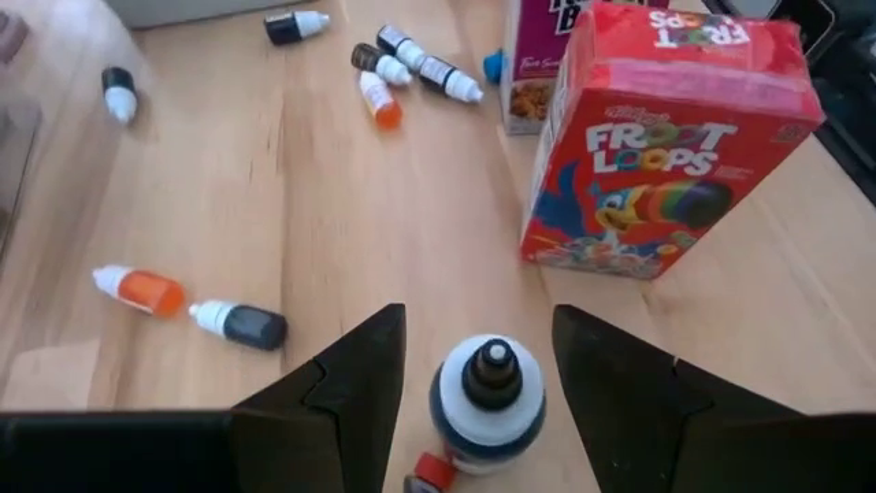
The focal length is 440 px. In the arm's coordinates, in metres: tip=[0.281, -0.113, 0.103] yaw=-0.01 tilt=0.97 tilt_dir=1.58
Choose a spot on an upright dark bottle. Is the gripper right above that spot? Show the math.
Upright dark bottle: pixel (487, 401)
Where the gripper would land: (481, 340)
Gap right in the image ≈ 0.000 m
Gap up in the image ≈ -0.016 m
Image right, in the arm's axes = (cos(yaw), sin(yaw)) = (cos(-0.01), sin(-0.01)) = (1.000, -0.010)
Image up, in the arm's axes = (-sin(yaw), cos(yaw)) = (0.010, 1.000)
Move = gap right * image right + gap up * image up = 0.000 * (1.000, -0.010) + (-0.016) * (0.010, 1.000) = (0.000, -0.016) m
Target = tip + move = (0.281, -0.113) + (0.000, -0.016) = (0.281, -0.129) m
Distance to move = sqrt(0.000^2 + (-0.016)^2) = 0.016 m
Lined up (within 0.02 m)? 0.016 < 0.02, so yes
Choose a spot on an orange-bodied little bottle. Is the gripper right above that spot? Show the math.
Orange-bodied little bottle: pixel (141, 291)
Where the gripper would land: (481, 340)
Gap right in the image ≈ -0.163 m
Gap up in the image ≈ 0.062 m
Image right, in the arm's axes = (cos(yaw), sin(yaw)) = (cos(-0.01), sin(-0.01)) = (1.000, -0.010)
Image up, in the arm's axes = (-sin(yaw), cos(yaw)) = (0.010, 1.000)
Move = gap right * image right + gap up * image up = -0.163 * (1.000, -0.010) + 0.062 * (0.010, 1.000) = (-0.162, 0.064) m
Target = tip + move = (0.281, -0.113) + (-0.162, 0.064) = (0.119, -0.049) m
Distance to move = sqrt((-0.162)^2 + 0.064^2) = 0.174 m
Lined up (within 0.02 m)? 0.174 >= 0.02, so no
